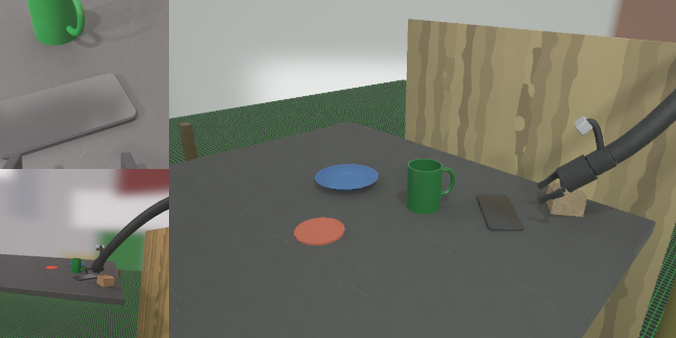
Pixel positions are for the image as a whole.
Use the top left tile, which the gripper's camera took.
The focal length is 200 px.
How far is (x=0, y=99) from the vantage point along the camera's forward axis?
24.6 cm

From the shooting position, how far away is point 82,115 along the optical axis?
21.8cm

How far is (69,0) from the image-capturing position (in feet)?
0.89

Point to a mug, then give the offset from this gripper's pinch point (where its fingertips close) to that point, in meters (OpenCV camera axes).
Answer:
(57, 20), offset (-0.029, -0.143, 0.142)

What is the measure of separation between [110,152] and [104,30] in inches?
8.23

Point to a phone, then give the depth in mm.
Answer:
(61, 114), 219 mm

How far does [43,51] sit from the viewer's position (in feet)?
1.00

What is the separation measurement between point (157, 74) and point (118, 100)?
7.5 cm

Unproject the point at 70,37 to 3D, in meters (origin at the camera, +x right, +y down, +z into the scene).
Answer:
(-0.021, -0.073, 0.314)

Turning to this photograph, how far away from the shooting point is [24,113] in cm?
22.2

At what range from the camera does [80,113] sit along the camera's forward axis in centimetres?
21.9

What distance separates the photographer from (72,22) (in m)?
0.30

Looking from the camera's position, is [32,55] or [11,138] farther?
[32,55]

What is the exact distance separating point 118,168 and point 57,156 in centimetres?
5.9

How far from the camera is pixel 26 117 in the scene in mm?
218

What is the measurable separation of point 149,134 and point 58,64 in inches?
5.90

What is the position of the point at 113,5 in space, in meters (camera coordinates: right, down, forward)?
(0.057, -0.152, 0.390)
